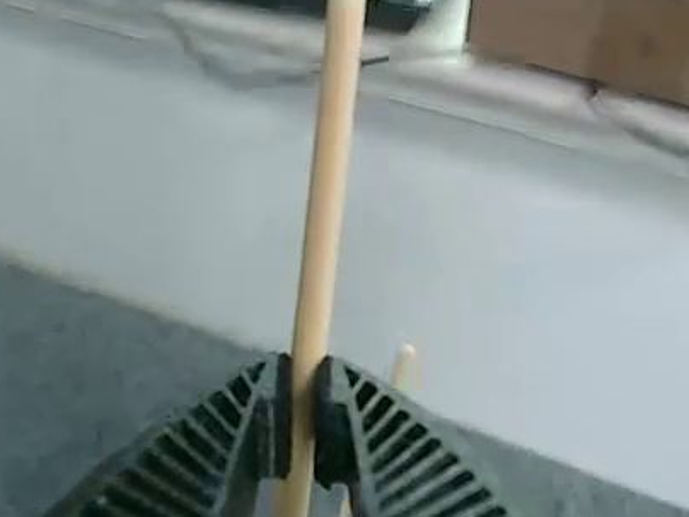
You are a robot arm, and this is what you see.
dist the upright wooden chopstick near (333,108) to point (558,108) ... 0.259m
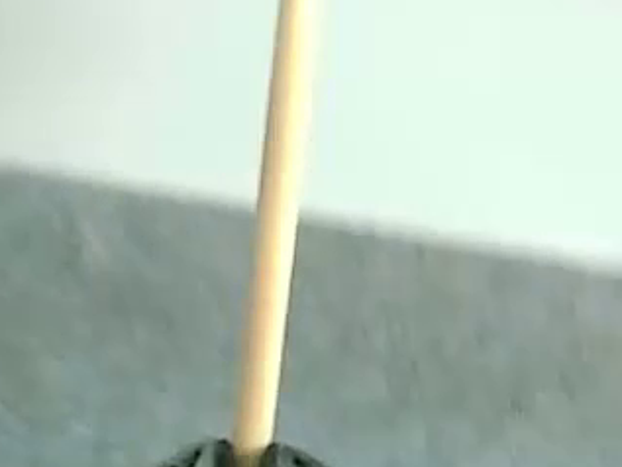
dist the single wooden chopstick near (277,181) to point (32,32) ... 0.304m
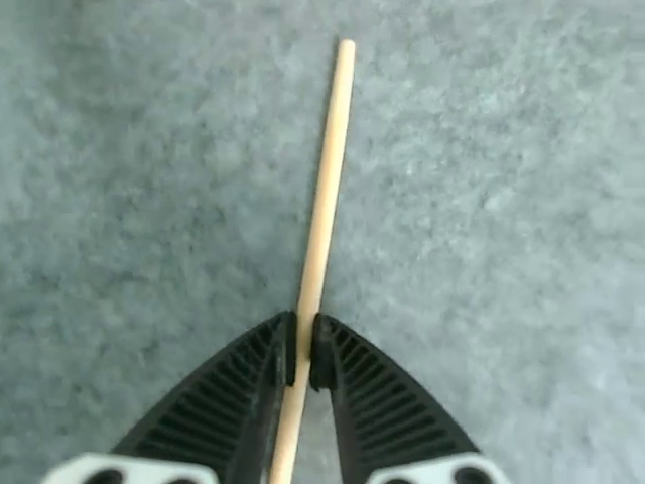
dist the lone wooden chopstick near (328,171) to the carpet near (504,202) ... 0.046m
